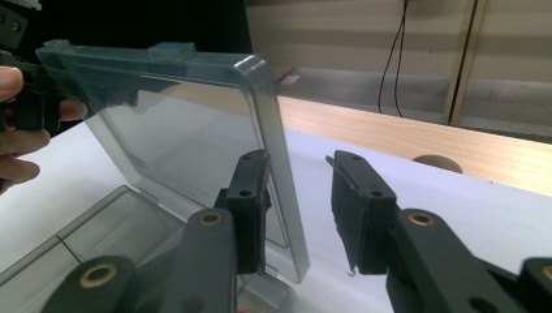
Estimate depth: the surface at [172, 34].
96.0 cm
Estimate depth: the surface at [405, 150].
32.5 cm
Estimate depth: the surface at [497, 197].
22.8 cm
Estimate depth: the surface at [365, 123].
37.9 cm
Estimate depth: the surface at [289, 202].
12.9 cm
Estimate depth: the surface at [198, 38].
104.3 cm
